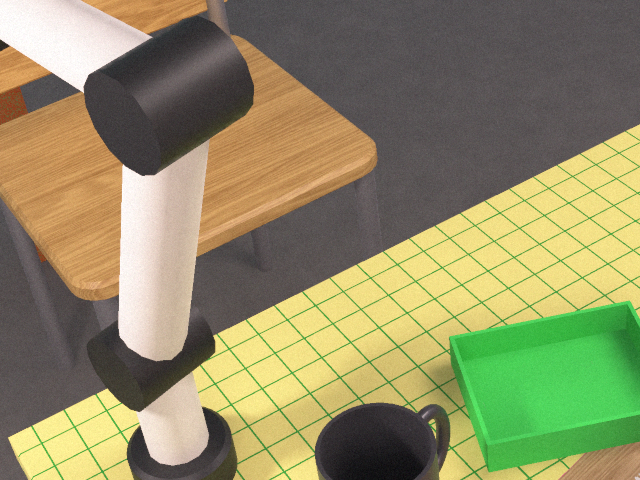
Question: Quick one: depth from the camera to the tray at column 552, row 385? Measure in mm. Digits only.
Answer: 946

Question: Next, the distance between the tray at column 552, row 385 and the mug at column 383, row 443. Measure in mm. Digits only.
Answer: 173

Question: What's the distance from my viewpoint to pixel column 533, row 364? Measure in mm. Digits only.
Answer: 965

